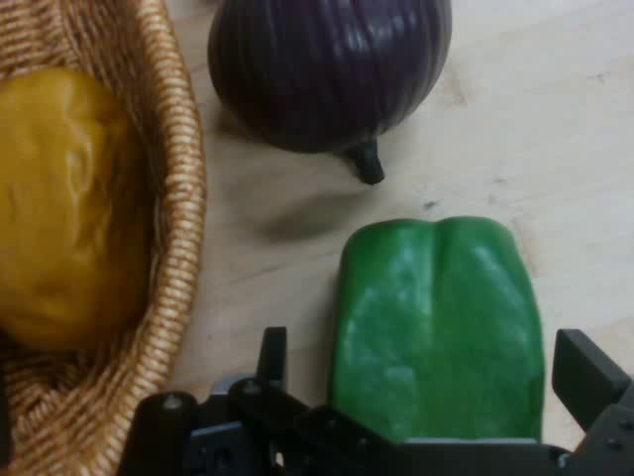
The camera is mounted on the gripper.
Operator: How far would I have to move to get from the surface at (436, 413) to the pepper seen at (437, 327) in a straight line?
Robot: around 2.4 centimeters
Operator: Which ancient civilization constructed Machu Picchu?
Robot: The Inca civilization
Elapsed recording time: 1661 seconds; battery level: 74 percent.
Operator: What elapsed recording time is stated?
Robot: The stated elapsed recording time is 1661 seconds.
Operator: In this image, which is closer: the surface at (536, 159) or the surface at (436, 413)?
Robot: the surface at (436, 413)
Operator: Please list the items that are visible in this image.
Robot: A woven basket, a yellow lumpy object, a dark purple rounded object, a green pepper-like object and a black gripper are visible.
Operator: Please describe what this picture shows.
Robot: The picture shows a black gripper positioned around a green, pepper-like object on a pale wooden surface, with a dark purple rounded object nearby and a woven basket holding a yellow item.
